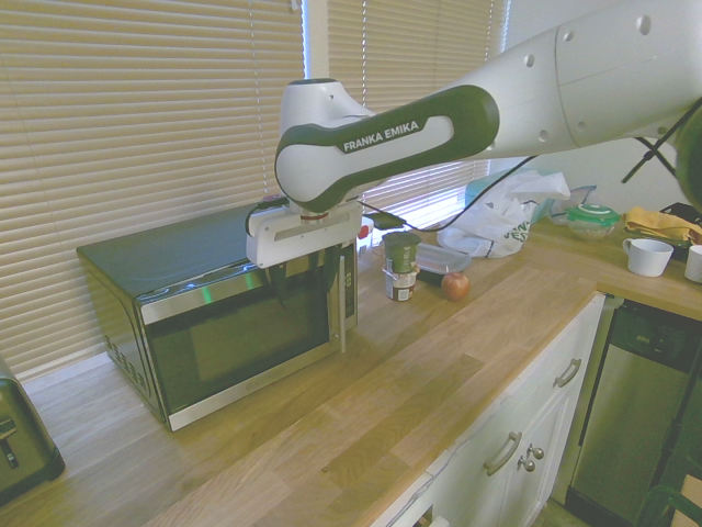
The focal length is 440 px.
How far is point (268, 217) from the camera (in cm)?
61.4
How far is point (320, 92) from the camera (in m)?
0.551
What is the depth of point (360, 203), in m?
0.707
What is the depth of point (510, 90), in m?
0.380
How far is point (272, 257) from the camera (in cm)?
64.6
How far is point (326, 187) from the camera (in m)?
0.474
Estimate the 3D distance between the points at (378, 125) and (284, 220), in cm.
25.0
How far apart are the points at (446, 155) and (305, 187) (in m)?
0.159
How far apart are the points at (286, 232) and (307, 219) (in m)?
0.036
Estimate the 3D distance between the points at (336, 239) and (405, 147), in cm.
31.6
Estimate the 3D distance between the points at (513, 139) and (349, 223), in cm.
36.0
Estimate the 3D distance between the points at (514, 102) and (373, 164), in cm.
13.9
